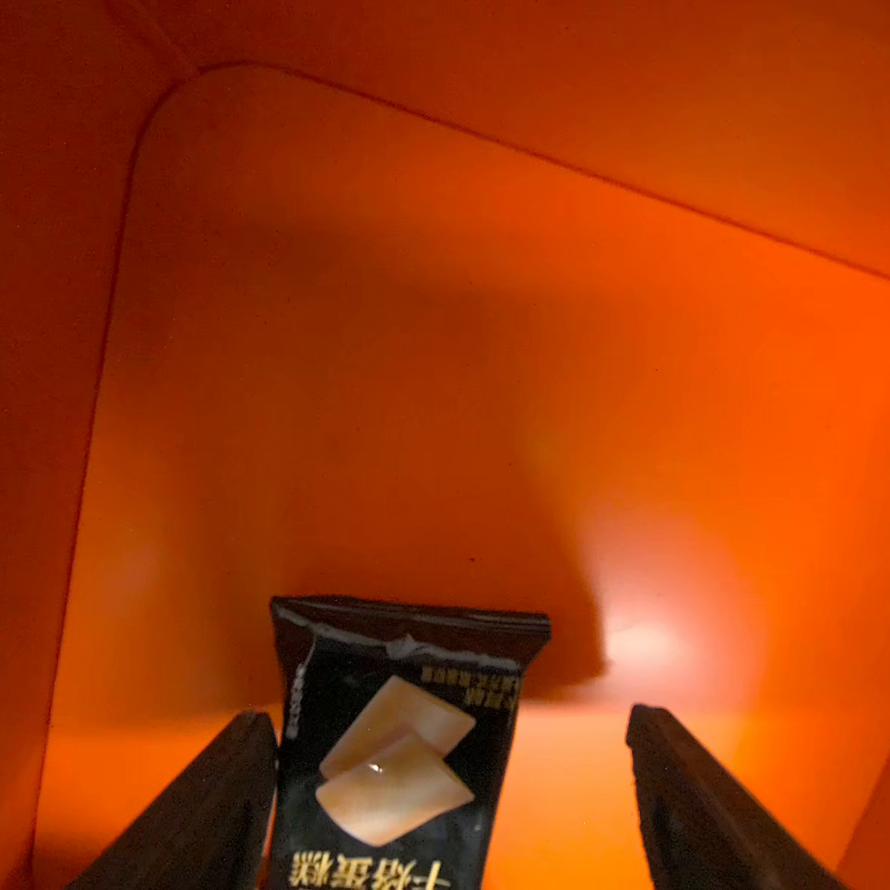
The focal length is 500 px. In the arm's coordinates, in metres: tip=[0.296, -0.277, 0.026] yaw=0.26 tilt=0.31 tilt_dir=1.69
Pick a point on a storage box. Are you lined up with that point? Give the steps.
Storage box: at (414, 348)
Going straight down, the gripper lands at: (442, 731)
Gap right in the image ~ -0.004 m
Gap up in the image ~ 0.067 m
Image right, in the arm's axes = (cos(yaw), sin(yaw)) = (cos(0.26), sin(0.26)) = (0.966, 0.257)
Image up, in the arm's axes = (-sin(yaw), cos(yaw)) = (-0.257, 0.966)
Move = gap right * image right + gap up * image up = -0.004 * (0.966, 0.257) + 0.067 * (-0.257, 0.966) = (-0.021, 0.064) m
New position = tip + move = (0.296, -0.277) + (-0.021, 0.064) = (0.275, -0.213) m
Length of the move = sqrt((-0.021)**2 + 0.064**2) = 0.067 m
Lined up (within 0.02 m)? 0.067 >= 0.02, so no
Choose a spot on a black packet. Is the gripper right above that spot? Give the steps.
Black packet: at (400, 740)
Going straight down, the gripper lands at: (442, 731)
Gap right in the image ~ -0.007 m
Gap up in the image ~ 0.003 m
Image right, in the arm's axes = (cos(yaw), sin(yaw)) = (cos(0.26), sin(0.26)) = (0.966, 0.257)
Image up, in the arm's axes = (-sin(yaw), cos(yaw)) = (-0.257, 0.966)
Move = gap right * image right + gap up * image up = -0.007 * (0.966, 0.257) + 0.003 * (-0.257, 0.966) = (-0.008, 0.001) m
New position = tip + move = (0.296, -0.277) + (-0.008, 0.001) = (0.288, -0.276) m
Length of the move = sqrt((-0.008)**2 + 0.001**2) = 0.008 m
Lined up (within 0.02 m)? 0.008 < 0.02, so yes
